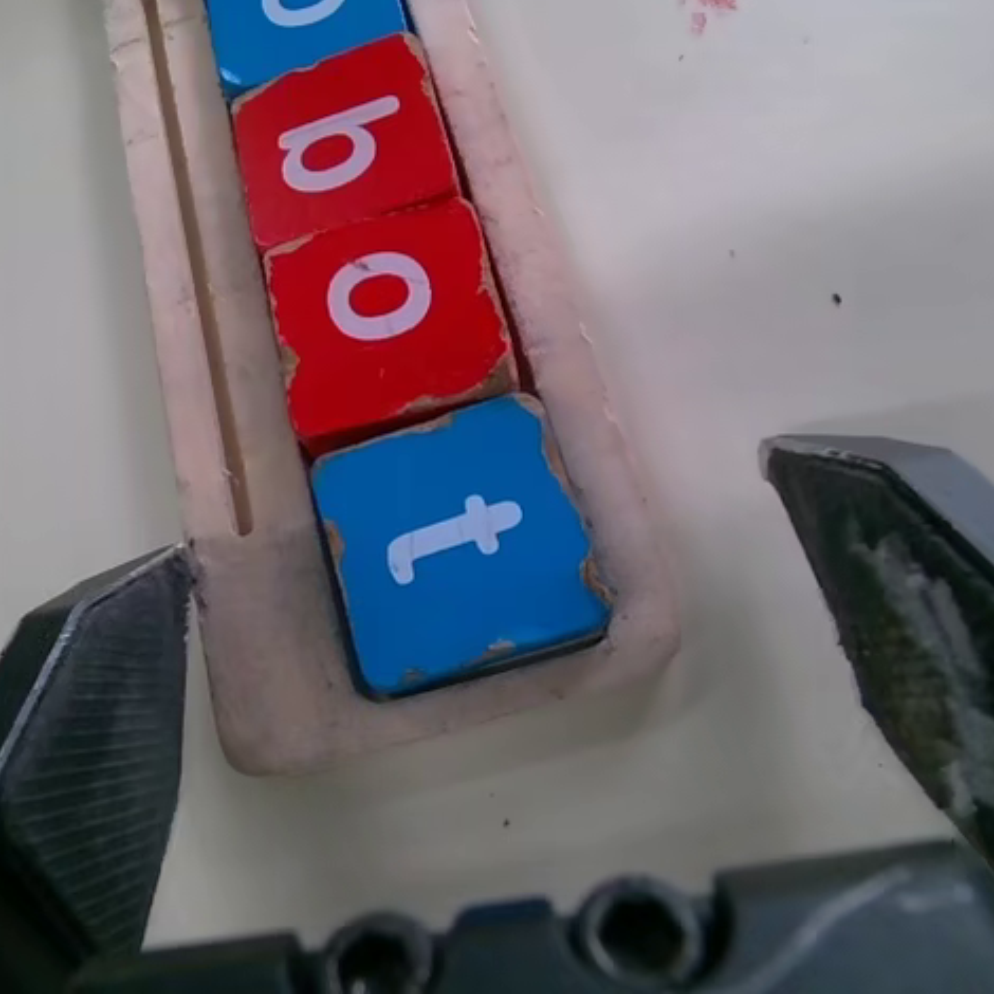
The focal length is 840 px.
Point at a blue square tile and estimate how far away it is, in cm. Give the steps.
Pixel: (455, 527)
Edge pixels: (420, 428), (492, 671)
Span in the image = √((492 - 420)² + (671 - 428)²) = 253 px
Real span ≈ 3.1 cm
Depth = focal length × real span / span in the image = 840 × 3.1 / 253 = 10.3 cm
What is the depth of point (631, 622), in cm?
10.2
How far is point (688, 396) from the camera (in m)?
0.112
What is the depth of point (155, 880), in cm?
8.0
